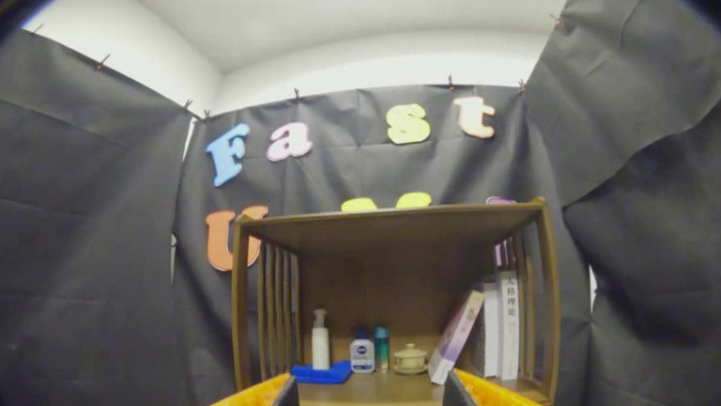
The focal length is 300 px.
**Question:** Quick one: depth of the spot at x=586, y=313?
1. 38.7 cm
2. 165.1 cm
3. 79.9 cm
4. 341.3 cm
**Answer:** 3

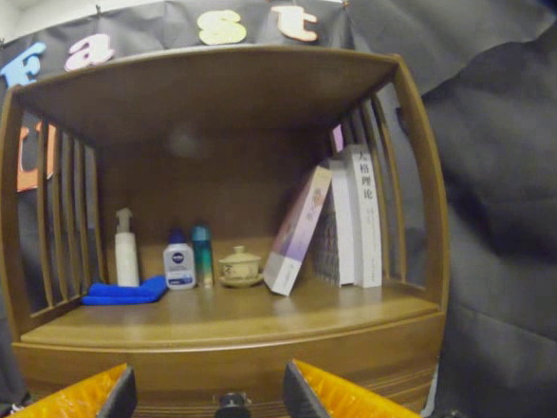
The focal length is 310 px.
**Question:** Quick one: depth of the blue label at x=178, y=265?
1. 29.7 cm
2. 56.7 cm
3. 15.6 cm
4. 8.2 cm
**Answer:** 2

